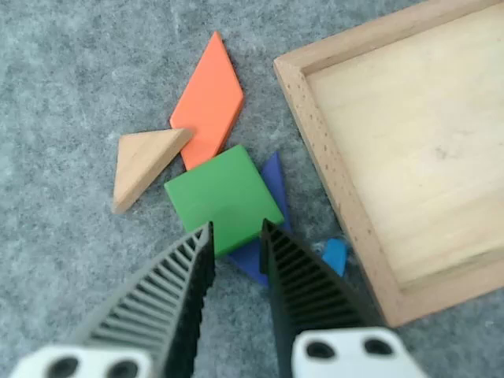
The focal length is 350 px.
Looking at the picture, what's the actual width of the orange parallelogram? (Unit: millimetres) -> 27 millimetres
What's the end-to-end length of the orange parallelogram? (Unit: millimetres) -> 50 millimetres
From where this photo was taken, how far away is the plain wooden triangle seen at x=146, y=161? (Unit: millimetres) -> 153 millimetres
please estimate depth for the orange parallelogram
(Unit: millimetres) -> 157 millimetres
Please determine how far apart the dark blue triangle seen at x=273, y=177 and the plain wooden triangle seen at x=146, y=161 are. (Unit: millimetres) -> 55 millimetres
